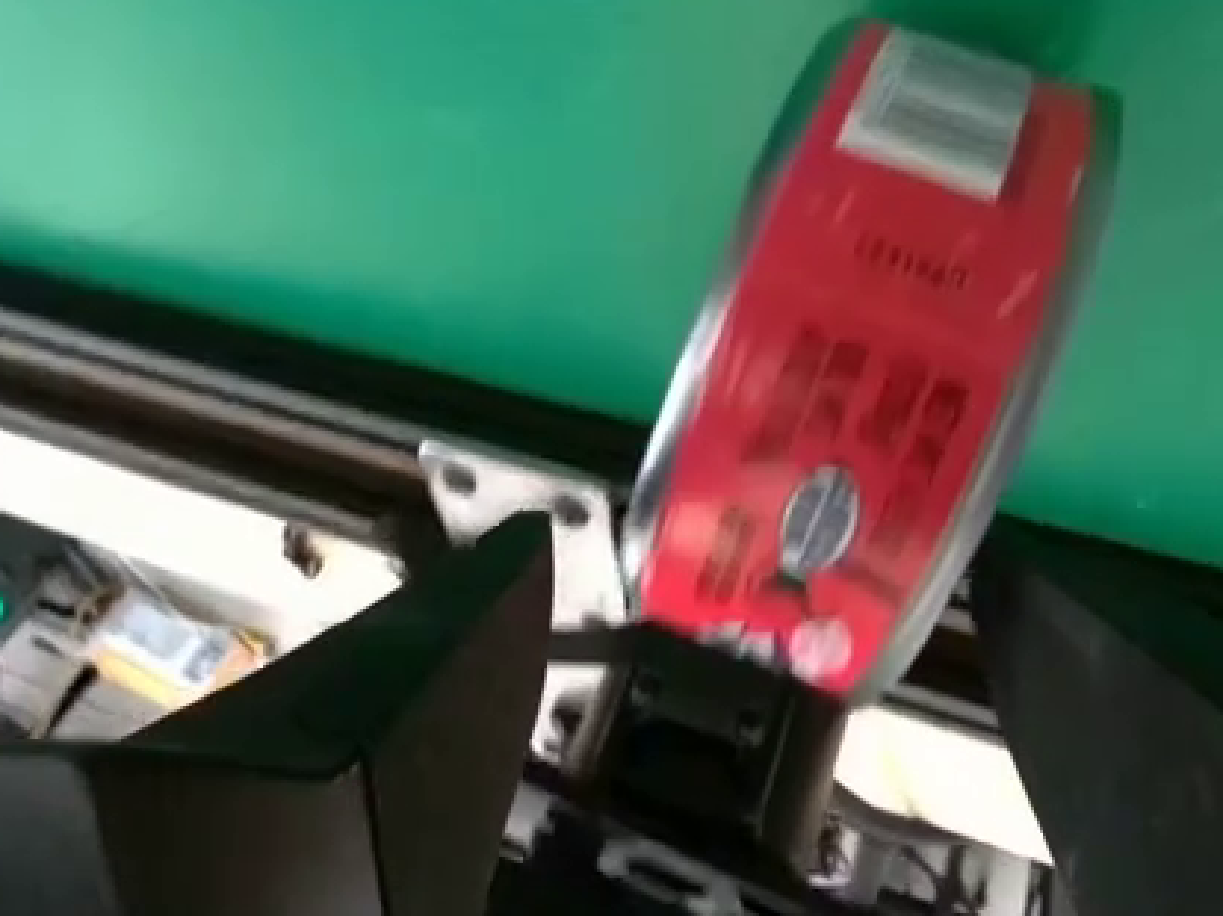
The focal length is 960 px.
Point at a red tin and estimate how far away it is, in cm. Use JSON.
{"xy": [869, 350], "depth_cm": 9.1}
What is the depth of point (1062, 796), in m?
0.08
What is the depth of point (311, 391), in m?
0.27
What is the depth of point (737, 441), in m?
0.09
